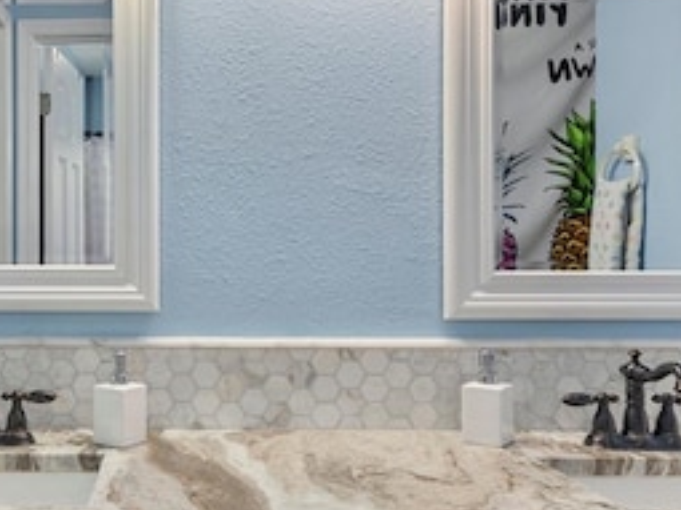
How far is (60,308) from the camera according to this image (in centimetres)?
149

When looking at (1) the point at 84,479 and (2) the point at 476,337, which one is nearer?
(1) the point at 84,479

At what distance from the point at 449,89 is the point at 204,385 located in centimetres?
68

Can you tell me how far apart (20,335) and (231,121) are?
541 mm

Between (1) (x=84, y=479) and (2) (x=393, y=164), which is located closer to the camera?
(1) (x=84, y=479)

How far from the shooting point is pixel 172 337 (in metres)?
1.54

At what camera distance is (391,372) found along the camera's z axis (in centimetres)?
159

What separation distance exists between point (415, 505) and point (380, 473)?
0.17 meters

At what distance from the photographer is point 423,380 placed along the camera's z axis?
160 cm

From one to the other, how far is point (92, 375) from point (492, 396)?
26.9 inches

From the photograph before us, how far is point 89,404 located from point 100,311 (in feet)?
0.56

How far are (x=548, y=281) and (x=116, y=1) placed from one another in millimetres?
909

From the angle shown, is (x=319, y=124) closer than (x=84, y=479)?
No

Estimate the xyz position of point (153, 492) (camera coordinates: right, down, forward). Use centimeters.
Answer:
(-25, 31, 112)

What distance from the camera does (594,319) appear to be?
5.44ft

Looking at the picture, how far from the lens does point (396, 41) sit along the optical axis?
1621 millimetres

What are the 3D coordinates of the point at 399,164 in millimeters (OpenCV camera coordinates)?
(94, -162, 1620)

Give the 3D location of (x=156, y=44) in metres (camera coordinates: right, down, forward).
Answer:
(-0.33, -0.37, 1.52)

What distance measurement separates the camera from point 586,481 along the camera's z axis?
1.48 m

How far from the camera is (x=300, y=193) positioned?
62.5 inches

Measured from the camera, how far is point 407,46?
5.33ft
